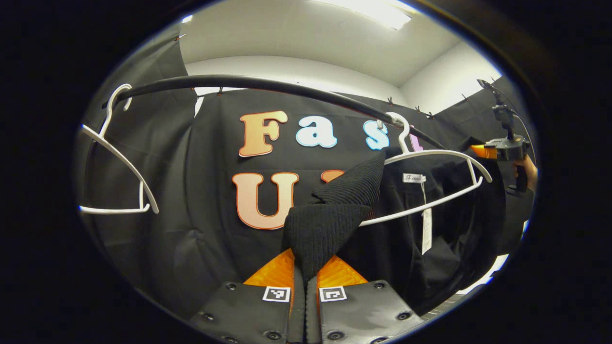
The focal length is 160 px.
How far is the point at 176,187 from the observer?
1.894 feet

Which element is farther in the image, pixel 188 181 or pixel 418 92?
pixel 418 92

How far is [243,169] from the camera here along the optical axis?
0.746 meters

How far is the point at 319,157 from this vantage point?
0.797 meters

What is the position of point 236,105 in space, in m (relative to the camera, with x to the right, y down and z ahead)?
(-0.458, -0.500, 0.861)

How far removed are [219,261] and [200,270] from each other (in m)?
0.140

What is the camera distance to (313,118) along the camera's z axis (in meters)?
0.875

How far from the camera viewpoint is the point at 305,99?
0.926 meters

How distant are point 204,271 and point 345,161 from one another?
1.047m

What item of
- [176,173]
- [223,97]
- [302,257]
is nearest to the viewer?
[302,257]

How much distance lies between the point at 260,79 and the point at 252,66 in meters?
1.710

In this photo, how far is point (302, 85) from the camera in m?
0.163

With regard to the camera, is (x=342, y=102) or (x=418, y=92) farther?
(x=418, y=92)

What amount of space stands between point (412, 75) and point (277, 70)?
2147 millimetres

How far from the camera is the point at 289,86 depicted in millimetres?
158

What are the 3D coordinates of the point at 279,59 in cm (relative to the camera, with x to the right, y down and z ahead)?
(-31.7, -156.6, 139.4)

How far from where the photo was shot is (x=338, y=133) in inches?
34.02

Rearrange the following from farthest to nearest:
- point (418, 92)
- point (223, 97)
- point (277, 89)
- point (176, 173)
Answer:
1. point (418, 92)
2. point (223, 97)
3. point (176, 173)
4. point (277, 89)

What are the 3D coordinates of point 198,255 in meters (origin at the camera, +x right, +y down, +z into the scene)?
(-0.560, 0.490, 0.541)

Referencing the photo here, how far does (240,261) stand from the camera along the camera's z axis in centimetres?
64.2

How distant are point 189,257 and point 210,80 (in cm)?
85.3

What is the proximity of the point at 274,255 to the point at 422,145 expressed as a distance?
1247 millimetres

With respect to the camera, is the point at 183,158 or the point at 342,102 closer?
the point at 342,102
